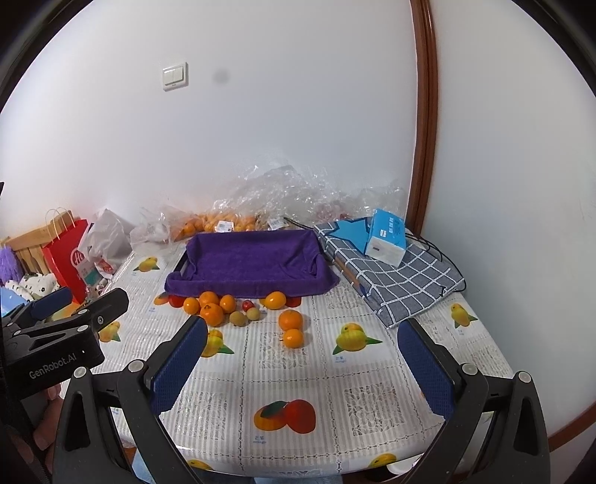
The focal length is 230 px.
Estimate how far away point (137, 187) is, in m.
0.650
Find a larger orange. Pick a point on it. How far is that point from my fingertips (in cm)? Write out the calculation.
Where the fingertips would meet: at (304, 316), depth ≈ 12.9 cm
Larger orange: at (290, 319), depth ≈ 36.7 cm
Forward = object depth - fingertip depth = 36.7 - 12.9 = 23.8 cm
Right of the fingertips ≈ -2.0 cm
Down from the fingertips ≈ 7.3 cm
Straight-line distance = √(forward² + right² + down²) = √(23.8² + (-2.0)² + 7.3²) = 25.0 cm
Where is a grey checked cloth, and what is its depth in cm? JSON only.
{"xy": [398, 293], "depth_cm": 41.4}
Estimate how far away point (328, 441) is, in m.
0.219
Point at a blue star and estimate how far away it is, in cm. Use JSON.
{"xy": [352, 231], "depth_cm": 58.7}
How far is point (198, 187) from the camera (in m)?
0.686
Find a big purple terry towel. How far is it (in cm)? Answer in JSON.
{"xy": [241, 264], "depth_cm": 53.0}
